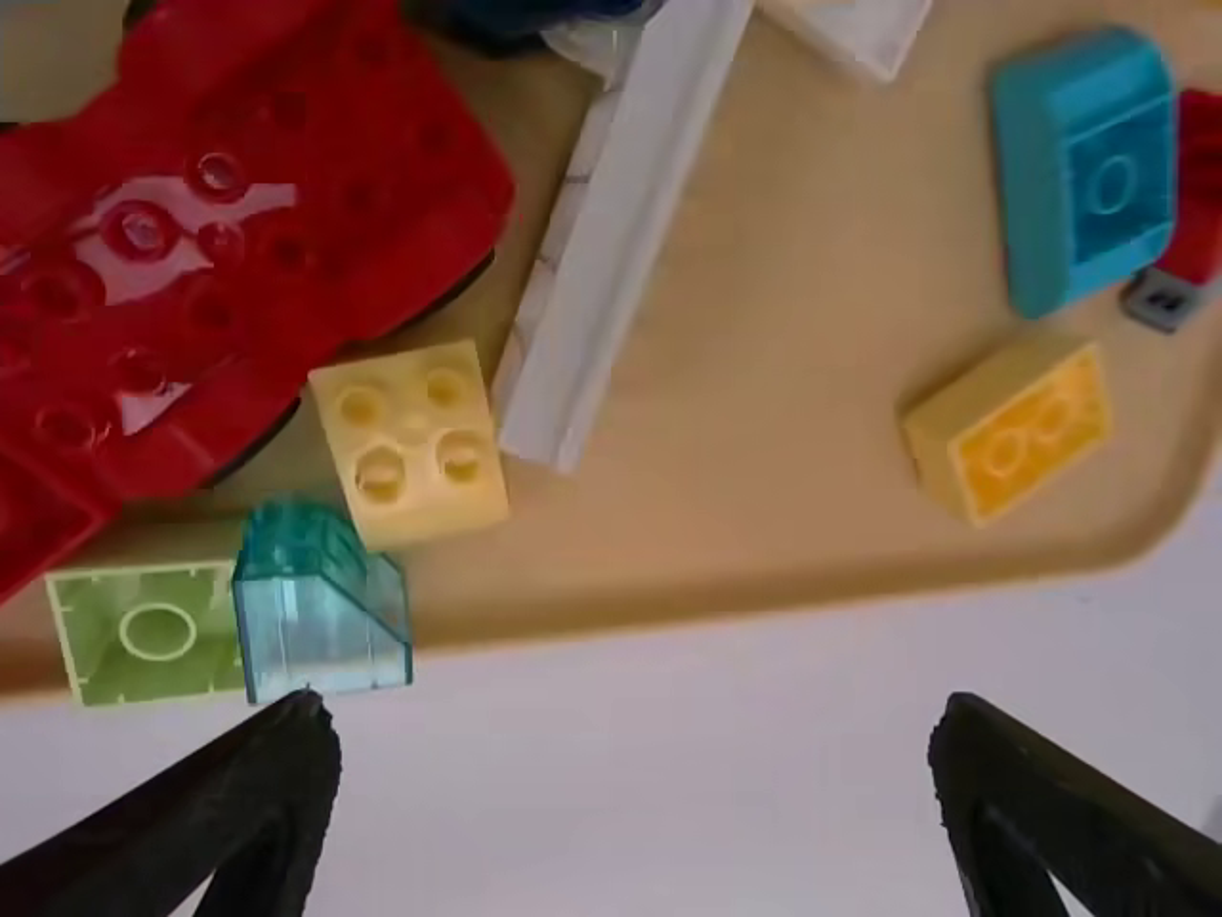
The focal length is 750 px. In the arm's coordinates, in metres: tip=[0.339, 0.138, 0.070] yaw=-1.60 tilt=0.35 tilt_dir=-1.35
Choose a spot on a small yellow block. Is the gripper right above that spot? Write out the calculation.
Small yellow block: pixel (409, 428)
Where the gripper would land: (511, 500)
Offset right in the image: about -0.020 m
Offset up in the image: about 0.019 m
Image right, in the arm's axes = (cos(yaw), sin(yaw)) = (cos(-1.60), sin(-1.60)) = (-0.029, -1.000)
Image up, in the arm's axes = (-sin(yaw), cos(yaw)) = (1.000, -0.029)
Move = offset right * image right + offset up * image up = -0.020 * (-0.029, -1.000) + 0.019 * (1.000, -0.029) = (0.020, 0.019) m
Goal = tip + move = (0.339, 0.138) + (0.020, 0.019) = (0.359, 0.157) m
Length of the move = sqrt(0.020^2 + 0.019^2) = 0.028 m
Lined up (within 0.02 m)? 0.028 >= 0.02, so no
